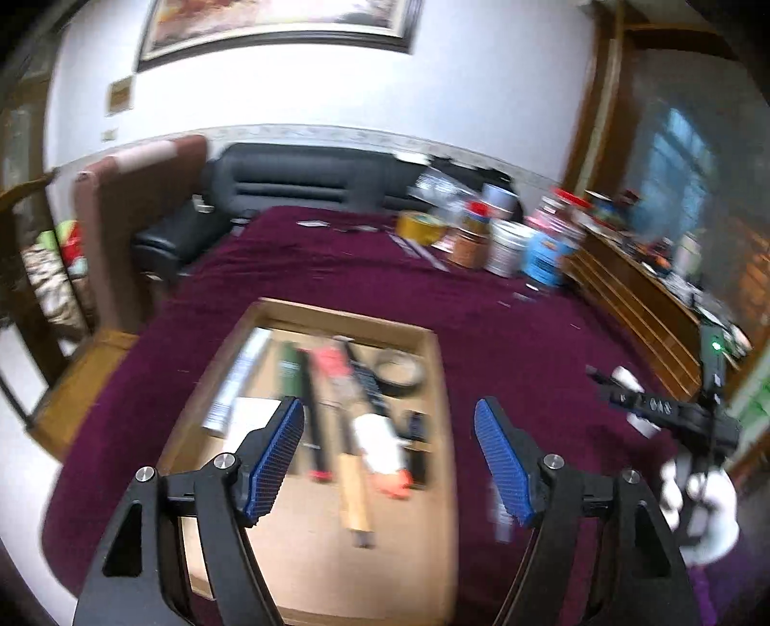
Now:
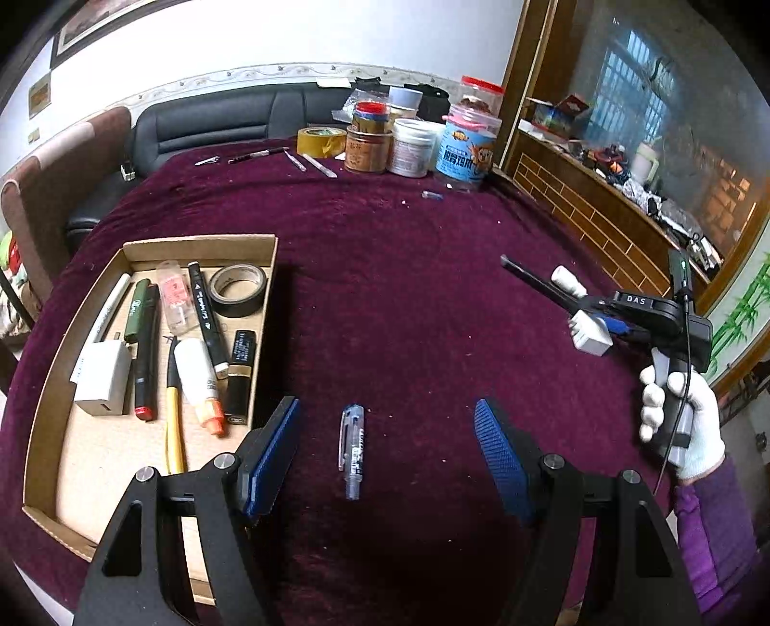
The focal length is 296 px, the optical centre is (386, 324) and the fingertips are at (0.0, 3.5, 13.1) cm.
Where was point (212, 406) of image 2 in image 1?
[403, 476]
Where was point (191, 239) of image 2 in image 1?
[345, 315]
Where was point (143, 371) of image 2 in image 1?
[315, 437]
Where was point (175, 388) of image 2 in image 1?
[351, 455]
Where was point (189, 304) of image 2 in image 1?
[354, 379]
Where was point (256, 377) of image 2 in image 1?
[441, 454]
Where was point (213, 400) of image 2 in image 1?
[405, 471]
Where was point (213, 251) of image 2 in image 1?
[366, 331]
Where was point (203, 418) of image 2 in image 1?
[388, 485]
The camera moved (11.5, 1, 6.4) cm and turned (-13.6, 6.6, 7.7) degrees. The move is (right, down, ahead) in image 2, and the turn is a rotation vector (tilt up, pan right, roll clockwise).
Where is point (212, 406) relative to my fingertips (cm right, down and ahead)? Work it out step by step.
Match in image 1: (403, 476)
Lens distortion: too large to triangulate
Depth by eye ≈ 16.5 cm
Right of the camera ≈ -11.4 cm
Down from the camera ≈ 5.3 cm
From the fingertips = (right, down, depth) - fingertips = (-11.4, 5.3, 16.5) - (0.0, 3.5, 13.1) = (-11.4, 1.8, 3.4) cm
Between the fingers? no
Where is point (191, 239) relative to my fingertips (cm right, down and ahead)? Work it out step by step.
Match in image 1: (345, 315)
Lens distortion: too large to triangulate
Depth by eye ≈ 24.7 cm
Right of the camera ≈ -20.1 cm
Down from the camera ≈ -8.8 cm
From the fingertips = (right, down, depth) - fingertips = (-20.1, -8.8, 24.7) - (0.0, 3.5, 13.1) = (-20.1, -12.3, 11.6) cm
Between the fingers? no
